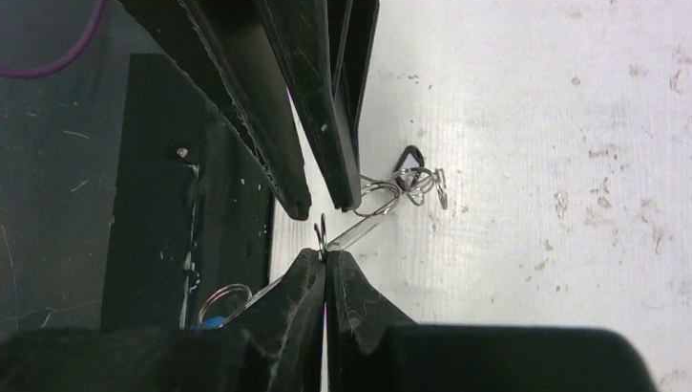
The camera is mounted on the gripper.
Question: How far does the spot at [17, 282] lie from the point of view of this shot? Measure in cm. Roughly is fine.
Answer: Approximately 34 cm.

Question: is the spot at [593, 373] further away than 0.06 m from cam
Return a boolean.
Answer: false

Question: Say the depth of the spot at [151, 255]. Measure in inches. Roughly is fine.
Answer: It's about 13 in away.

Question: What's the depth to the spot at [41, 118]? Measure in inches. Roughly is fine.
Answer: Somewhere near 14 in.

